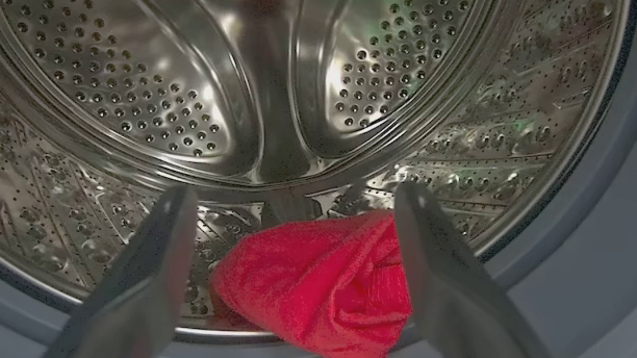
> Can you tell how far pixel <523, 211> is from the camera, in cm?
Close to 24.7 cm.
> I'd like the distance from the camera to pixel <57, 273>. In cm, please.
The depth is 25.7 cm.
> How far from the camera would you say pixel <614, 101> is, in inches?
Estimated at 8.0 in.
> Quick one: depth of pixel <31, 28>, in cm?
39.5 cm from the camera.
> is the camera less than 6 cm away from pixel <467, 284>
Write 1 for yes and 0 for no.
0
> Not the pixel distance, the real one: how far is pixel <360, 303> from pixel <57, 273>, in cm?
approx 15.2 cm
